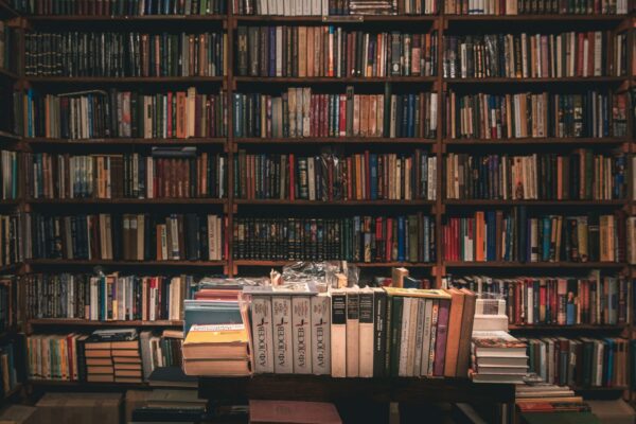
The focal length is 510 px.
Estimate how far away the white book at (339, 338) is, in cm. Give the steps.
Edge pixels: (338, 289), (338, 377)
Real size ≈ 24.6 cm
Size in pixels = 377 − 289 = 88 px
Depth = focal length × real size / size in pixels = 510 × 24.6 / 88 = 142.6 cm
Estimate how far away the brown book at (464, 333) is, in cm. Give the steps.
Edge pixels: (468, 290), (463, 377)
Real size ≈ 24.8 cm
Size in pixels = √((468 − 463)² + (377 − 290)²) = 87 px
Depth = focal length × real size / size in pixels = 510 × 24.8 / 87 = 145.4 cm
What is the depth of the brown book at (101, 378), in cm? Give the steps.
Edge pixels: (86, 377), (114, 378)
Real size ≈ 14.5 cm
Size in pixels = √((114 − 86)² + (378 − 377)²) = 28 px
Depth = focal length × real size / size in pixels = 510 × 14.5 / 28 = 264.1 cm
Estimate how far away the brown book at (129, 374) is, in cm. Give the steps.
Edge pixels: (114, 373), (142, 374)
Real size ≈ 14.8 cm
Size in pixels = √((142 − 114)² + (374 − 373)²) = 28 px
Depth = focal length × real size / size in pixels = 510 × 14.8 / 28 = 269.6 cm
